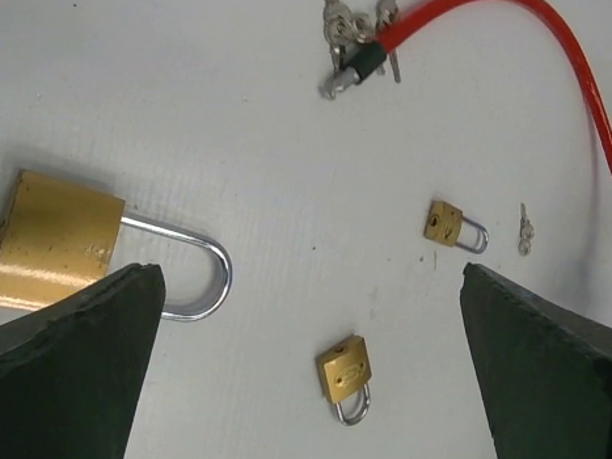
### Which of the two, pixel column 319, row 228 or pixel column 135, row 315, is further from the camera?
pixel column 319, row 228

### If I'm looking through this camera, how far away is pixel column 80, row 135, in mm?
231 millimetres

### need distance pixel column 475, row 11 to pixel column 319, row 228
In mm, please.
221 millimetres

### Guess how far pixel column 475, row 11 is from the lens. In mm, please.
391 millimetres

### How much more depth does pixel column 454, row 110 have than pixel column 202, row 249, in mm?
114 millimetres

